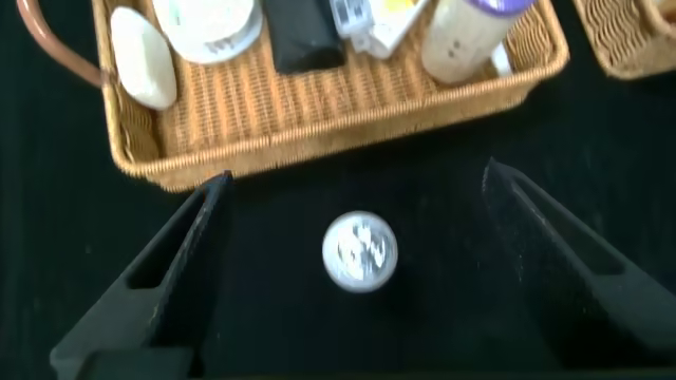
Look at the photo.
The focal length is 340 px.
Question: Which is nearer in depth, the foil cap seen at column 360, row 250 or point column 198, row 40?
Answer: foil cap seen at column 360, row 250

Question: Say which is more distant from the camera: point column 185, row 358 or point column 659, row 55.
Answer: point column 659, row 55

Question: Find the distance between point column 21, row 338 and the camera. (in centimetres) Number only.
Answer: 31

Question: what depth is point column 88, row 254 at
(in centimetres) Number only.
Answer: 33

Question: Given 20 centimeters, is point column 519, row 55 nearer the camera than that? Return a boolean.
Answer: false

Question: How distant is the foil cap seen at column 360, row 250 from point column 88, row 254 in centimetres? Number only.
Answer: 29

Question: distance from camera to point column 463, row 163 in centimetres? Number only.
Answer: 34

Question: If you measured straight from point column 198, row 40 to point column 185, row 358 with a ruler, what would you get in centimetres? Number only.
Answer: 35

